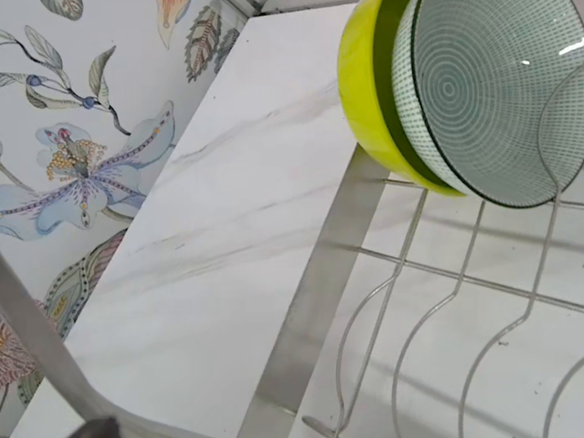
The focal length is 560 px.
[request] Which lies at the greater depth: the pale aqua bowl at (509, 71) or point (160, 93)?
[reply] Point (160, 93).
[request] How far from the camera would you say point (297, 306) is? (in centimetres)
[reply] 29.6 centimetres.
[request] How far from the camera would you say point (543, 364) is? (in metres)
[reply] 0.253 metres.
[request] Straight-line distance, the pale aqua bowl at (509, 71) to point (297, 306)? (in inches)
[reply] 6.1 inches.
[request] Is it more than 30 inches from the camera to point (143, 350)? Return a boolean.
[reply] False
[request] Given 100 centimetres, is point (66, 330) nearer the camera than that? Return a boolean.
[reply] True
